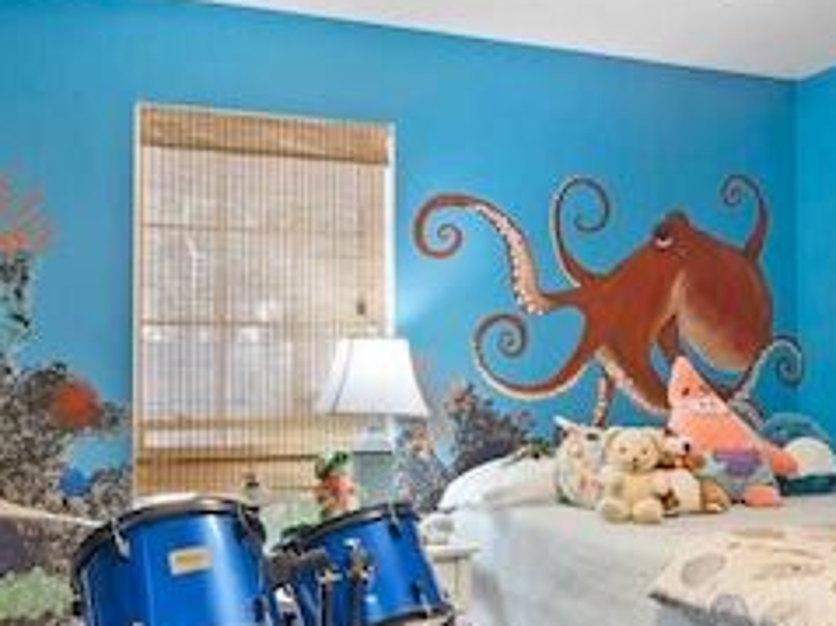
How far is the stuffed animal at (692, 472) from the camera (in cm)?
319.9
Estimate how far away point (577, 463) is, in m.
3.369
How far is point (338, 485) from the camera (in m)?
3.082
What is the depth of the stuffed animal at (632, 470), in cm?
314.8
